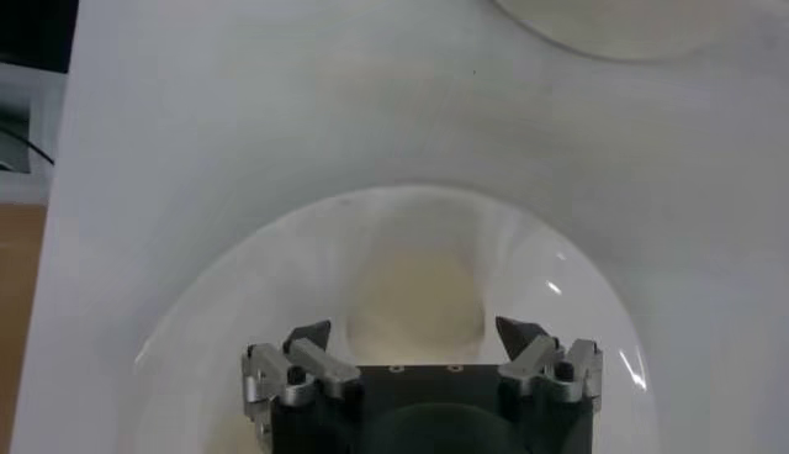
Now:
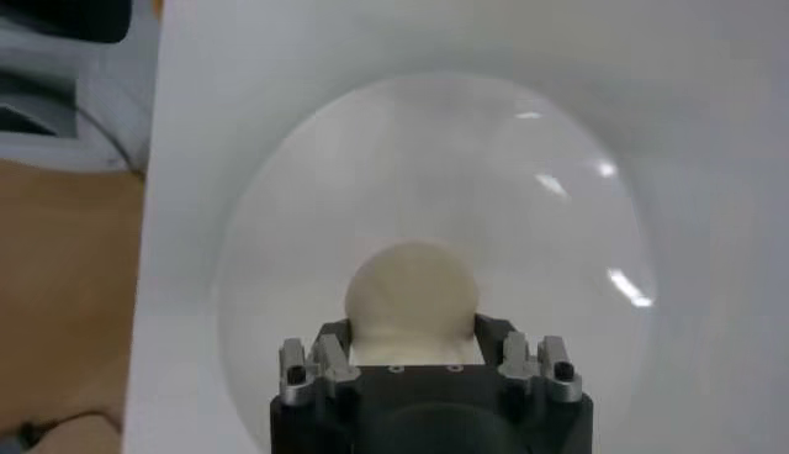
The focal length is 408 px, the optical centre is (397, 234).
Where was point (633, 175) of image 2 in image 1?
[631, 293]
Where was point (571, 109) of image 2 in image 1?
[563, 216]
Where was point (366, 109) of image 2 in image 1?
[313, 227]
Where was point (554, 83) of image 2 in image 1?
[544, 187]
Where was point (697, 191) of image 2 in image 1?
[703, 310]
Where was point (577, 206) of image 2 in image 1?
[567, 335]
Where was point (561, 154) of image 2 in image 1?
[550, 277]
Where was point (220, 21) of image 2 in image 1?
[138, 110]
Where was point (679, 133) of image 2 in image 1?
[685, 244]
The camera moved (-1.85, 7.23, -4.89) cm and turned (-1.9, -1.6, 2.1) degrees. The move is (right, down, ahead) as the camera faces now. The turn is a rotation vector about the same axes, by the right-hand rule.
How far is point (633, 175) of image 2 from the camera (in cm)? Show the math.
Same point in image 1: (631, 293)
Lens distortion: small
Without the rotation = (631, 293) rotated by (1.9, 1.6, -2.1) degrees = (647, 271)
Parallax in y = 271 − 175 = 96 px
Pixels from centre = 271 − 234 = 37 px
Depth = (focal length × move down − pixels from centre × move ahead) / parallax = (408 × 7.23 − 37 × (-4.89)) / 96 = (2949.84 − (-180.93)) / 96 = 3130.77 / 96 = 32.6 cm
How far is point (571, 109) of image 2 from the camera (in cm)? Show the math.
Same point in image 1: (563, 216)
Lens distortion: small
Without the rotation = (563, 216) rotated by (1.9, 1.6, -2.1) degrees = (576, 196)
Parallax in y = 196 − 109 = 87 px
Pixels from centre = 196 − 234 = -38 px
Depth = (focal length × move down − pixels from centre × move ahead) / parallax = (408 × 7.23 − (-38) × (-4.89)) / 87 = (2949.84 − 185.82) / 87 = 2764.02 / 87 = 31.8 cm
